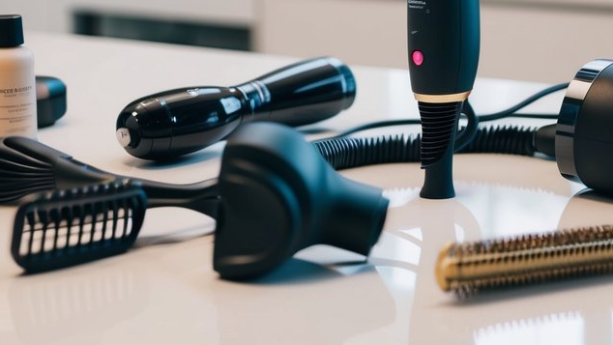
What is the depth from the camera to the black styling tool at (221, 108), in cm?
107.5
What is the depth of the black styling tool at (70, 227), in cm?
80.6
